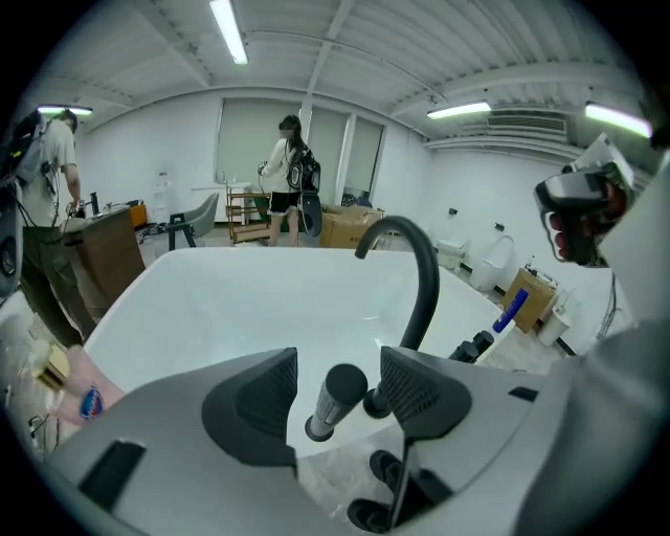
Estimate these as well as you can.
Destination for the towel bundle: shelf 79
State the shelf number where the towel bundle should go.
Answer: Shelf 79
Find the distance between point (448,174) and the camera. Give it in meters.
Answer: 3.01 metres
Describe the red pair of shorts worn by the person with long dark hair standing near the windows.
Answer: The shorts that person is wearing are black, not red.
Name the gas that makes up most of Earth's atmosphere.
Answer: Nitrogen
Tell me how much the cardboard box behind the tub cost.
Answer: The photo can't show what the box cost, so I can't tell.
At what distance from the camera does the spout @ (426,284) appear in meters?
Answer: 0.16 metres
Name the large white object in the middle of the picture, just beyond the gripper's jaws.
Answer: It's a white bathtub.
